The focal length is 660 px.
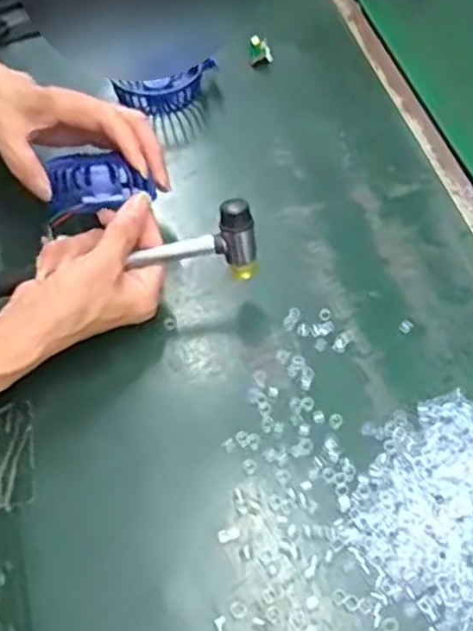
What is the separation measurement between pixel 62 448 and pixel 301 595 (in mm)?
190

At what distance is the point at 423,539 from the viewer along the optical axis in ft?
1.34

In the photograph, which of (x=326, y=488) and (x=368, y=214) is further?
(x=368, y=214)

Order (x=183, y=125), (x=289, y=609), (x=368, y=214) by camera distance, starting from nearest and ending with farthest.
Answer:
(x=289, y=609), (x=368, y=214), (x=183, y=125)

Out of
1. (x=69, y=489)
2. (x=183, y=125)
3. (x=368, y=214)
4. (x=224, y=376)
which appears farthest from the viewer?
(x=183, y=125)

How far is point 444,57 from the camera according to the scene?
879 mm

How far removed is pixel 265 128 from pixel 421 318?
10.04 inches

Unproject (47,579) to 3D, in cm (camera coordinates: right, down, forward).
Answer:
(-11.7, 16.4, 41.2)

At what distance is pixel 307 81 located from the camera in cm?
68.7

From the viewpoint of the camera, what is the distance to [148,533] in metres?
0.43

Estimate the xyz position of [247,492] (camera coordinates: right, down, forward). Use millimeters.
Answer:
(7, 120, 442)

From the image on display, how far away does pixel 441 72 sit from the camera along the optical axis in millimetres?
891

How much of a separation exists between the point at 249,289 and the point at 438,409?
178 millimetres

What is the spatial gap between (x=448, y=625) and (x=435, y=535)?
0.05 metres

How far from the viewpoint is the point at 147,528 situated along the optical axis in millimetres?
431

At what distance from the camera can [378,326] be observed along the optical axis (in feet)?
1.68

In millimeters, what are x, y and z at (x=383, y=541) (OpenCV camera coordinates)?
(94, 144, 412)

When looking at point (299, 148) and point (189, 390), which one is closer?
point (189, 390)

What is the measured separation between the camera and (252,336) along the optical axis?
1.684 ft

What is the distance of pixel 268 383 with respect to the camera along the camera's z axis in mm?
486

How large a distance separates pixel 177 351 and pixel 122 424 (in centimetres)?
7.0

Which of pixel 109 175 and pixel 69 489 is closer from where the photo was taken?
pixel 69 489

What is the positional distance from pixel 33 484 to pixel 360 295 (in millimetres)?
282
